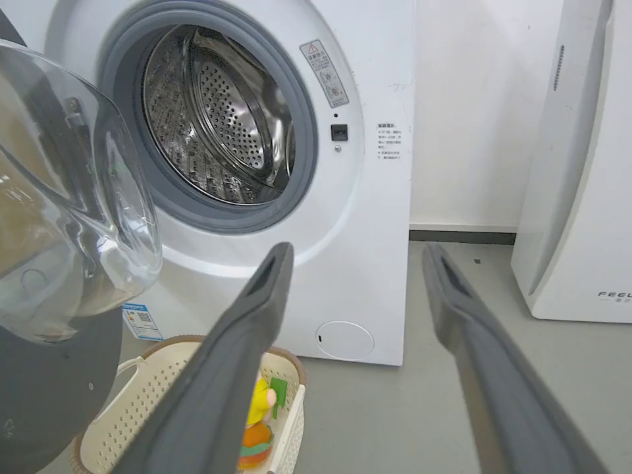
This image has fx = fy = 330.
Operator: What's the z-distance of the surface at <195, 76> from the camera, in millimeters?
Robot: 782 mm
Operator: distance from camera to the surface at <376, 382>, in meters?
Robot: 0.640 m
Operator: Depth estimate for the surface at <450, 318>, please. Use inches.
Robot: 3.3 in
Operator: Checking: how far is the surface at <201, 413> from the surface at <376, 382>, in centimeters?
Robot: 64.9 cm
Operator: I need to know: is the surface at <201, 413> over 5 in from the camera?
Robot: No
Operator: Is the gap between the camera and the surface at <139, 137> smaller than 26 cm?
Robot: No
